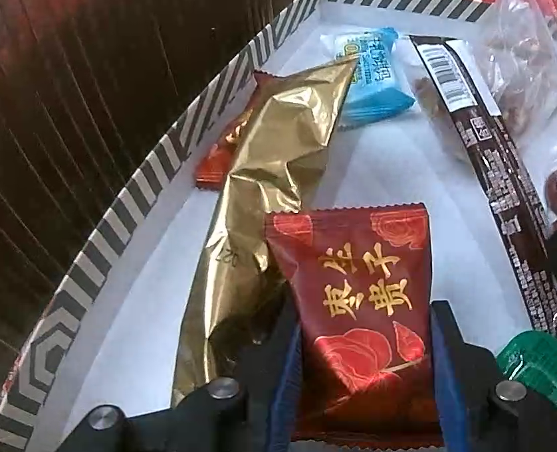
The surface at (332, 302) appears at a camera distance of 4in.
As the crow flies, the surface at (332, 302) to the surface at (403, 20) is 9in.
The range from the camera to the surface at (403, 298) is 4in.
